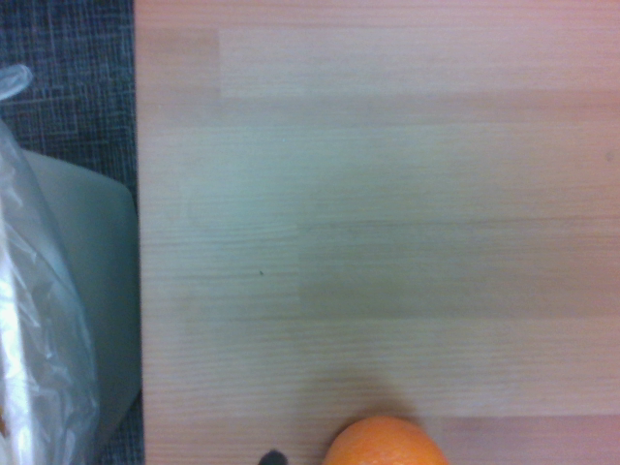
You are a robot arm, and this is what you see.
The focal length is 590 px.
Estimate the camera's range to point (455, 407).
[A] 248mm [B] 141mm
A

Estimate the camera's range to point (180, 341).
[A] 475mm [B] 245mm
B

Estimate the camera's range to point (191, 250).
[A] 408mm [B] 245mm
B

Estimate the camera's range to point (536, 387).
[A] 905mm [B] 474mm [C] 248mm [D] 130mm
C

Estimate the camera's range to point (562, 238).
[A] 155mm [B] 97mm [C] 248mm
C

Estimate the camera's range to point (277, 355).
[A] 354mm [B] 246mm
B

